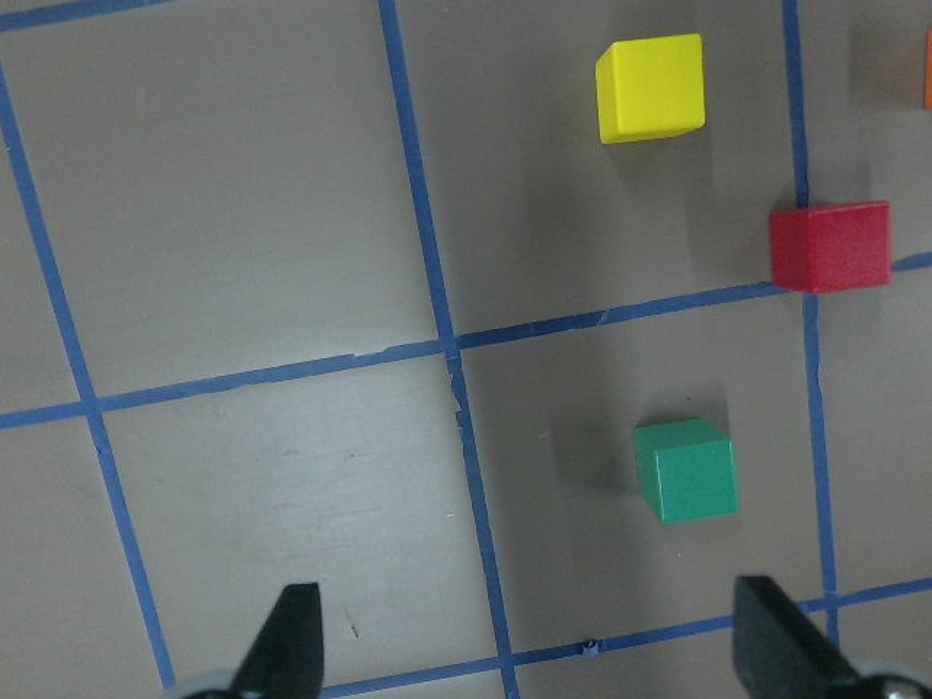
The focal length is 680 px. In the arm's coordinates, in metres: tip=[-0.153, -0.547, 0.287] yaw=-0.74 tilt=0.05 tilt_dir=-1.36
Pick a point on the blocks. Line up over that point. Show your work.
Blocks: pixel (689, 474)
Spot straight below the gripper: (473, 376)
Offset right in the image ≈ 0.130 m
Offset up in the image ≈ -0.057 m
Image right, in the arm's axes = (cos(yaw), sin(yaw)) = (cos(-0.74), sin(-0.74)) = (0.738, -0.674)
Image up, in the arm's axes = (-sin(yaw), cos(yaw)) = (0.674, 0.738)
Move = offset right · image right + offset up · image up = 0.130 · (0.738, -0.674) + (-0.057) · (0.674, 0.738) = (0.058, -0.130) m
New position = tip + move = (-0.153, -0.547) + (0.058, -0.130) = (-0.095, -0.677) m
Length of the move = √(0.058² + (-0.130)²) = 0.142 m
Already lined up (within 0.02 m)? 0.142 ≥ 0.02, so no
